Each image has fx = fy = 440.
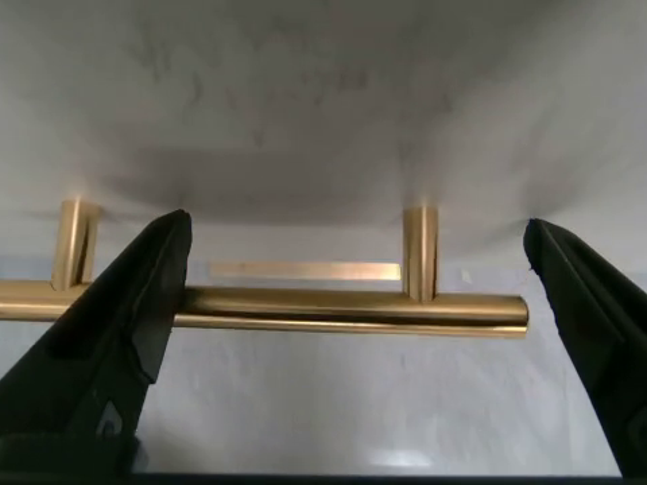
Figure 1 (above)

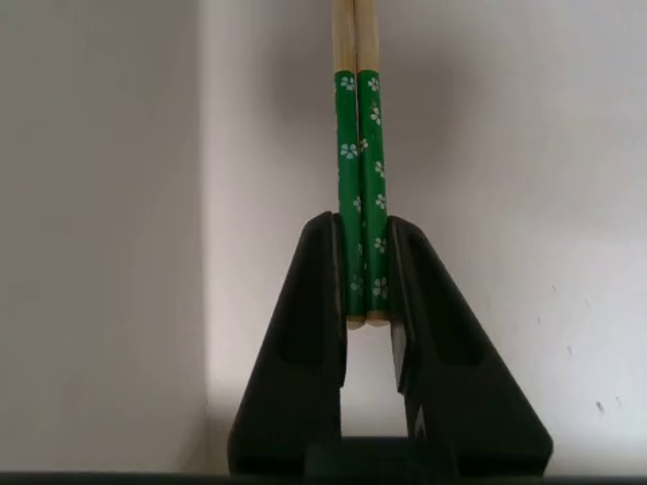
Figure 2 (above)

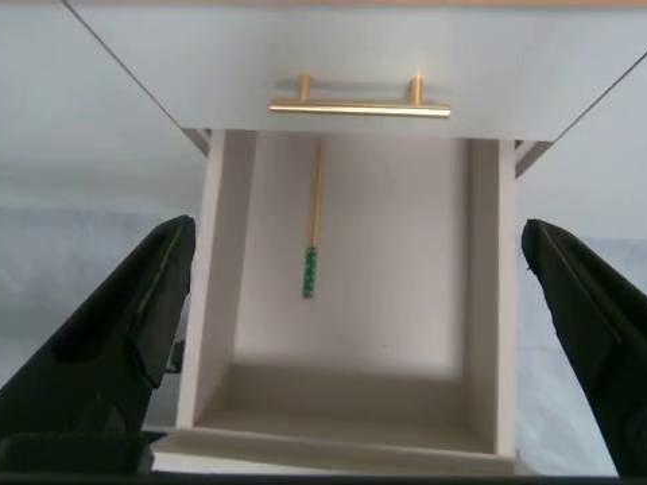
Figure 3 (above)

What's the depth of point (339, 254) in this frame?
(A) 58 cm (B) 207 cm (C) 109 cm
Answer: A
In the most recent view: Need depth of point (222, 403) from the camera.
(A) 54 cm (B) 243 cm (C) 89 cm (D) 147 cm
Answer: A
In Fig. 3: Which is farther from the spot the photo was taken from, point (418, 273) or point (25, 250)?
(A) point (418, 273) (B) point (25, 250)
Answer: B
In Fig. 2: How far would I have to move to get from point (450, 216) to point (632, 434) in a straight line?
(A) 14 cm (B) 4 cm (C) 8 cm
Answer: A
